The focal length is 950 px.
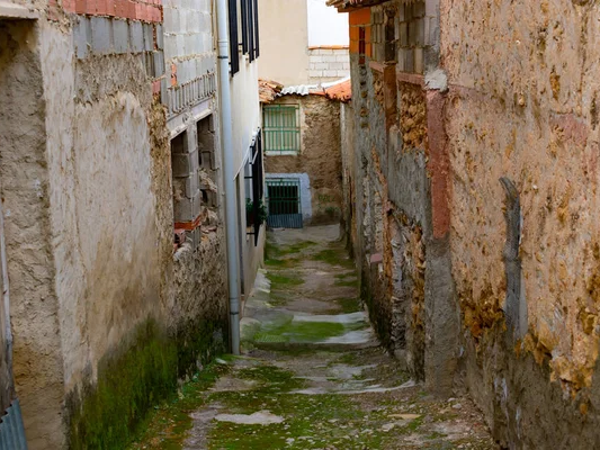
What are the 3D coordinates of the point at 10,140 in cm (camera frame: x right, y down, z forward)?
(-129, -38, 427)

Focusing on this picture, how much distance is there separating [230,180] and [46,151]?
5.93 m

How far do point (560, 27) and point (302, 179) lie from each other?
1747cm

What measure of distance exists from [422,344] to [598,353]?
3939 millimetres

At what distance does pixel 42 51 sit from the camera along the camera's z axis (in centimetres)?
428

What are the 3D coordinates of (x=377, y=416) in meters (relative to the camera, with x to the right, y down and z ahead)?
(0.54, 1.34, 6.65)

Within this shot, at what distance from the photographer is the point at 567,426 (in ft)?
12.7

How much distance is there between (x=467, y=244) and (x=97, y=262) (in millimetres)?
2384

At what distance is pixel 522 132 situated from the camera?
181 inches

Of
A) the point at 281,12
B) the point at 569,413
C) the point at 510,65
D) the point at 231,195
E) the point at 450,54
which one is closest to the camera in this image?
the point at 569,413

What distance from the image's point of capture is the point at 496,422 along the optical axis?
17.6 ft

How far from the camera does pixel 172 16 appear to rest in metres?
8.10

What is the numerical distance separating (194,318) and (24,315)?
165 inches

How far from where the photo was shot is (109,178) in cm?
555

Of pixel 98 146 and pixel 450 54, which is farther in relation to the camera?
pixel 450 54

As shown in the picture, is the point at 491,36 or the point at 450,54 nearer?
the point at 491,36

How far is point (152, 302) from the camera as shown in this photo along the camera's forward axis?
6630 mm

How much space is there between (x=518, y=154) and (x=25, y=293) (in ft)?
8.07

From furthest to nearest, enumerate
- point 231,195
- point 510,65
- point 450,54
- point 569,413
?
1. point 231,195
2. point 450,54
3. point 510,65
4. point 569,413

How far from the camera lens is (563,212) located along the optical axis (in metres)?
3.89

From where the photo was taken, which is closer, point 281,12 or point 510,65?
point 510,65

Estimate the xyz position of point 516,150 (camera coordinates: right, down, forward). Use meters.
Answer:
(1.09, -0.38, 4.77)

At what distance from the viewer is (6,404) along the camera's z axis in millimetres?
4263
